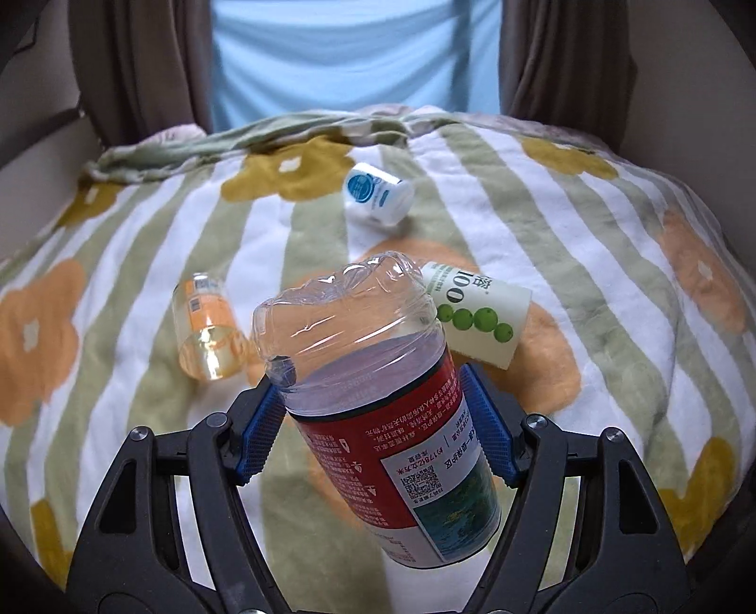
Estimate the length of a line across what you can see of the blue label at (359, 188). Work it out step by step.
True size ≈ 3.6 cm
Opposite edges: (352, 196), (372, 175)
Size in pixels = √((372 − 352)² + (196 − 175)²) = 29 px
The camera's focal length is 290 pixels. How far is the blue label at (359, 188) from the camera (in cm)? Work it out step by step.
Distance from the camera = focal length × true size ÷ size in pixels = 290 × 3.6 ÷ 29 = 36.0 cm
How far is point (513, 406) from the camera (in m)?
0.078
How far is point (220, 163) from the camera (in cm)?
51.5
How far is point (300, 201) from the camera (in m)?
0.399
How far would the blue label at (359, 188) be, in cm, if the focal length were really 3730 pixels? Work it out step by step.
Distance from the camera = focal length × true size ÷ size in pixels = 3730 × 3.6 ÷ 29 = 463.0 cm
